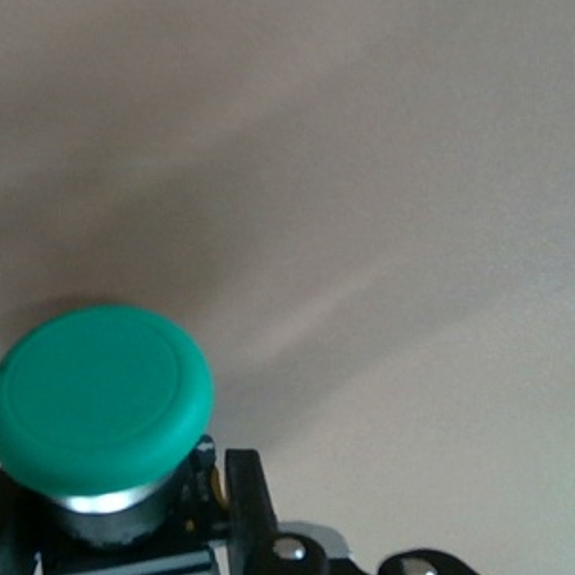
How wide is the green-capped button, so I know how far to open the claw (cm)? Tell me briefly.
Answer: It's about 3.6 centimeters across.
